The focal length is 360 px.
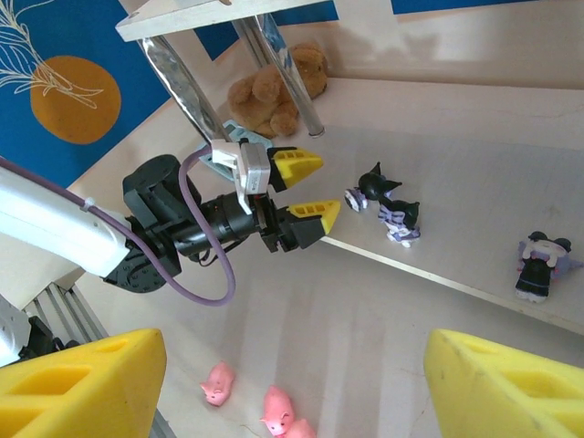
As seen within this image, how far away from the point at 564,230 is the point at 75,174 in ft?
2.648

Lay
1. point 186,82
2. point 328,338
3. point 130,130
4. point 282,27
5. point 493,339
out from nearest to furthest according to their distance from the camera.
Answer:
point 493,339 → point 186,82 → point 328,338 → point 130,130 → point 282,27

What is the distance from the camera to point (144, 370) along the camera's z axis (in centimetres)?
8.3

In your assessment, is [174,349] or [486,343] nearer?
[486,343]

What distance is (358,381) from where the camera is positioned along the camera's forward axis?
0.386 meters

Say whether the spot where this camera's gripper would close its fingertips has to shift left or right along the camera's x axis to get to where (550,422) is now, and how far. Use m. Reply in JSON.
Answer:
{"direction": "right", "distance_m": 0.038}

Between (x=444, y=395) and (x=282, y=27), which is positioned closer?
(x=444, y=395)

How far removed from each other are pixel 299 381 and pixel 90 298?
46.8cm

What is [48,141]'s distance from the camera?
26.70 inches

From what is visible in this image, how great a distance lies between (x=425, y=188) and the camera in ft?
1.422

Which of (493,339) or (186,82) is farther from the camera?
(186,82)

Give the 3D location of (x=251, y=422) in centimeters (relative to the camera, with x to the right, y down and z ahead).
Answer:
(-4.4, 23.1, 40.4)

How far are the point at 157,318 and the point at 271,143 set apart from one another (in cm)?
39.9

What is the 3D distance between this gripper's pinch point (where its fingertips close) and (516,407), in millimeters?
51

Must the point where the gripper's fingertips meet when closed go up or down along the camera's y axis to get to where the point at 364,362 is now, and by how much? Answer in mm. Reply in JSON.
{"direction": "down", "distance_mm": 126}

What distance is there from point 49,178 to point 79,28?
28.8 cm

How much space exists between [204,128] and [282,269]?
22.6 cm

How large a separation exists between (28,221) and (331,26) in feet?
2.164

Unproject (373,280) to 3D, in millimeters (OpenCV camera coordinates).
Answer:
(106, 79, 457)

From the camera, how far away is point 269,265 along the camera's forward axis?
0.545 meters

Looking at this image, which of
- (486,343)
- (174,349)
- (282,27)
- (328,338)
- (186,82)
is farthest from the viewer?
(282,27)

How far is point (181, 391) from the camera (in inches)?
18.34

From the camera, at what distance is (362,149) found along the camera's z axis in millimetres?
527

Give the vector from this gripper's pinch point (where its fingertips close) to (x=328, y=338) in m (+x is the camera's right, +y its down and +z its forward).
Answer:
(0.044, 0.110, 0.339)

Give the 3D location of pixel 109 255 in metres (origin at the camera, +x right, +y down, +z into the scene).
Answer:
(-0.189, 0.039, 0.375)

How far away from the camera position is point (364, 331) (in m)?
0.419

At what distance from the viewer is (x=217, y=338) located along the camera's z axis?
0.498 meters
